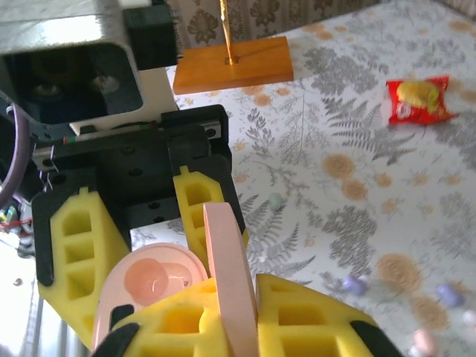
Q1. After applying np.flipud to the image, which would appear lower, the red snack packet @ (416, 100) or the earbuds @ (355, 284)?
A1. the red snack packet

Q2. Which side of the image has the red snack packet @ (416, 100) in it, left or right?
A2. right

Q3. Would shoving the earbuds @ (355, 284) leftward bring it closer to the middle of the picture?
A3. yes

Q4. A person stands in front of the camera, facing it. Which of their hands, left or right, is farther from the earbuds @ (355, 284)?
A4. right

